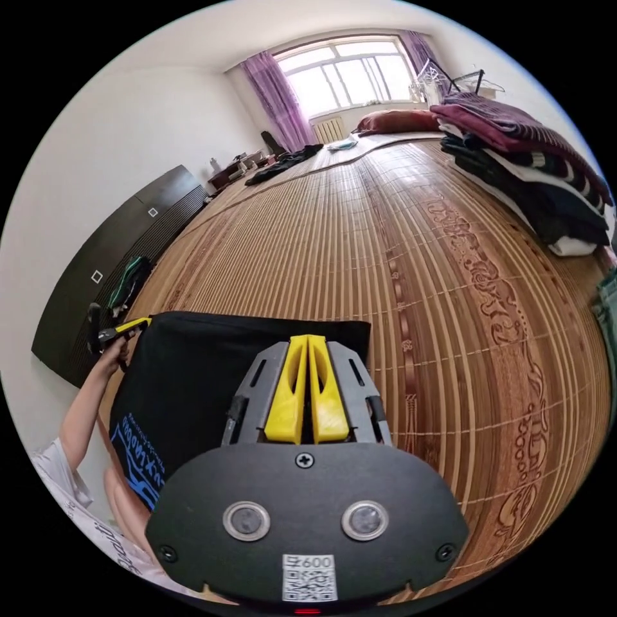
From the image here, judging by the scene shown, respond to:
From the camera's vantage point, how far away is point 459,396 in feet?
0.43

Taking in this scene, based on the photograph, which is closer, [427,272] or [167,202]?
[427,272]

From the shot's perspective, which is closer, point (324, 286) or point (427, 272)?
point (427, 272)

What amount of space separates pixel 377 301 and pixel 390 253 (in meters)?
0.10

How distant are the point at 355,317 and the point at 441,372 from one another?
12.9 centimetres

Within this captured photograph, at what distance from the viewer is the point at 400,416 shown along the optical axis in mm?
158

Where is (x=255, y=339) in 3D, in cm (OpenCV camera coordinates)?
(-8.6, 3.7, 28.5)

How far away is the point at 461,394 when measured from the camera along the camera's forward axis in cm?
13.2

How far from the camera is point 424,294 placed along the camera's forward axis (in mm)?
205

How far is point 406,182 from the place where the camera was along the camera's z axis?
35.0cm

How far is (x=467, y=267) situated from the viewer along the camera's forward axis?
0.614ft

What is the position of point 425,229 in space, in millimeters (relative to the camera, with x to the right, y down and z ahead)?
(200, -150, 252)

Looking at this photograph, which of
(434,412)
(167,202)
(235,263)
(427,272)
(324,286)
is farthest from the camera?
(167,202)

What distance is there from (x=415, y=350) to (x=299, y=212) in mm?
497

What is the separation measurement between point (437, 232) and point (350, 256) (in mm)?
159

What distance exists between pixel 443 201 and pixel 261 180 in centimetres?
122.5

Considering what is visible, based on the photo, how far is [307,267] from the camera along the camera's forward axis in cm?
34.2

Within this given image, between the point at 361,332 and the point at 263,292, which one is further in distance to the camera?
the point at 263,292

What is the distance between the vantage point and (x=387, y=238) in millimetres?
289

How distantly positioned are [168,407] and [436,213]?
0.65 m

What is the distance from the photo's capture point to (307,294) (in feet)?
0.99

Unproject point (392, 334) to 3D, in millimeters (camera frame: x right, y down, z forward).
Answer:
(103, 21, 208)

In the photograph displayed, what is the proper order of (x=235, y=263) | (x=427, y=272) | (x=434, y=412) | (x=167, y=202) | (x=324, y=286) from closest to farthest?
(x=434, y=412) → (x=427, y=272) → (x=324, y=286) → (x=235, y=263) → (x=167, y=202)
